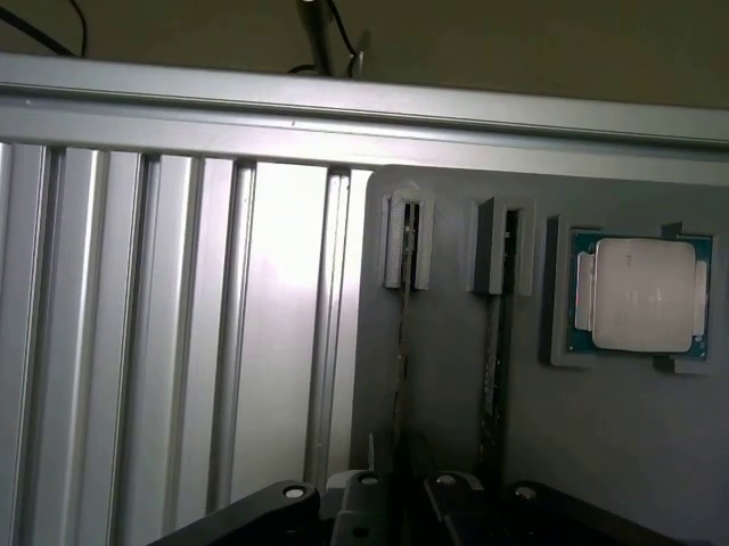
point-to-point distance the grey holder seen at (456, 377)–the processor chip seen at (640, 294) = 7.4 centimeters
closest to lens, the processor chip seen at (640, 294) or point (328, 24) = the processor chip seen at (640, 294)
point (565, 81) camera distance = 102.3 centimeters
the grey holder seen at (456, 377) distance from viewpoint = 17.5 centimeters
